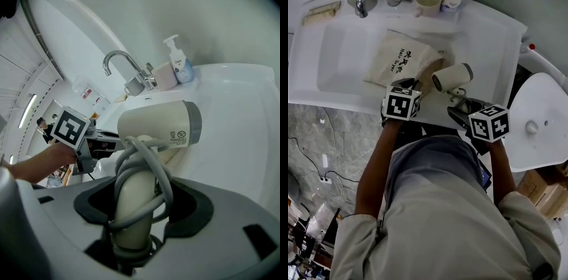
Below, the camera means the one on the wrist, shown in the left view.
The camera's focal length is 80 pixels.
Input: How far is the hair dryer at 160,128 from me, looking through this camera?
Output: 10 cm
Input: Say the depth of the spot at pixel 137,72.
Output: 33 cm
Input: Tell me which of the spot at pixel 169,104 and the spot at pixel 139,76 sits nearer to the lens.
Output: The spot at pixel 169,104
Input: Find the distance between the spot at pixel 107,104 and the camera.
Output: 139 cm
Input: Find out if the spot at pixel 93,89 is farther than 250 cm from the camera
Answer yes or no.
Output: No
Input: Would the spot at pixel 68,159 be more than 26 cm from the camera in this shot? Answer yes or no.
Output: No
Input: What's the depth of the spot at pixel 195,130 in this frame?
Output: 9 cm
